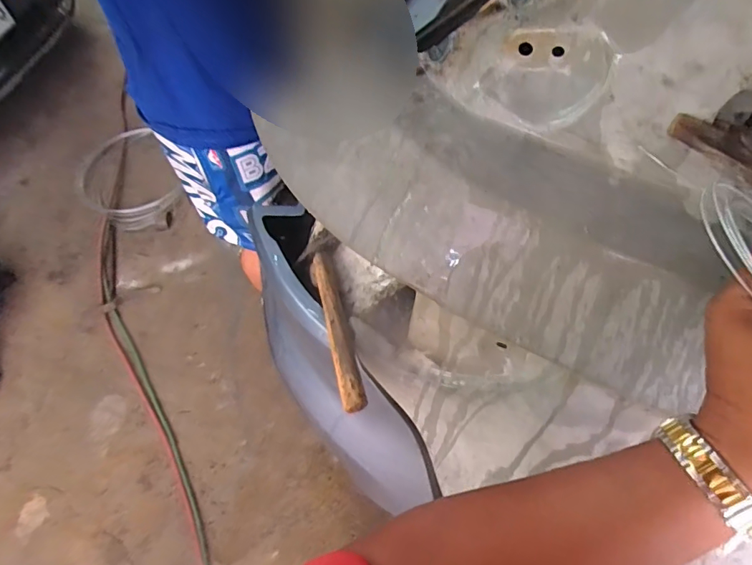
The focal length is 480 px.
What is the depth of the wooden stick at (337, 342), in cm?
55.6
